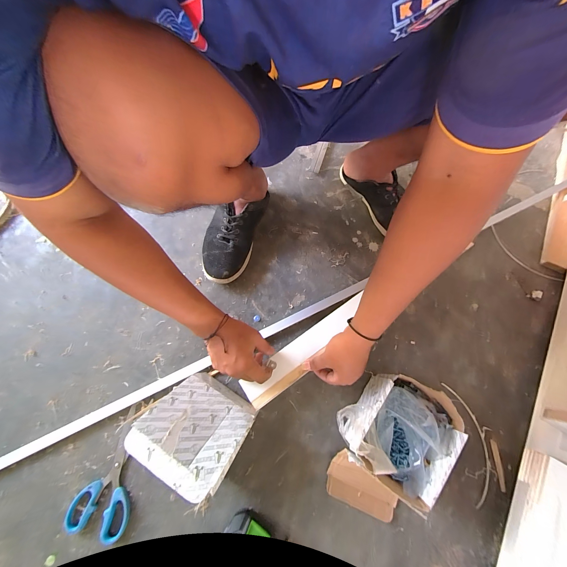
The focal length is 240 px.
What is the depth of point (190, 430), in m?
0.33
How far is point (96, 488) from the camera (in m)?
0.41
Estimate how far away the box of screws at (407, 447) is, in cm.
39.6
